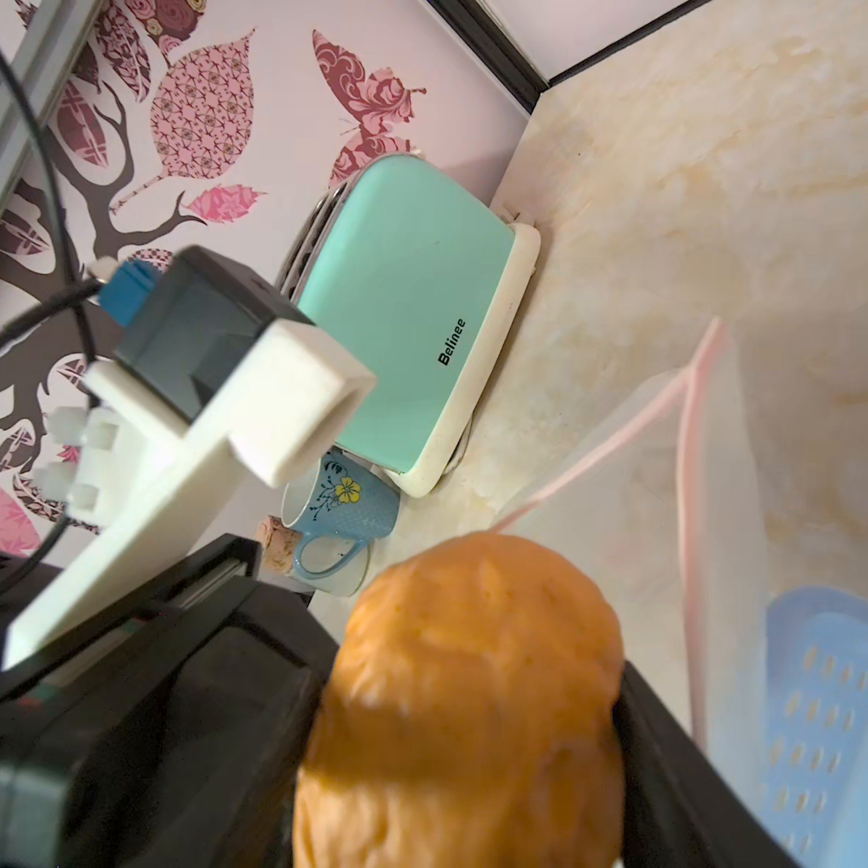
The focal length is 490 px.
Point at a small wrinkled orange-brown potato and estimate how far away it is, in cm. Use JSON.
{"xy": [463, 749], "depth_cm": 6.7}
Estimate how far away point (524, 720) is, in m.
0.069
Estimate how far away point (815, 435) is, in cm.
24.5
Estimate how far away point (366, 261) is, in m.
0.404
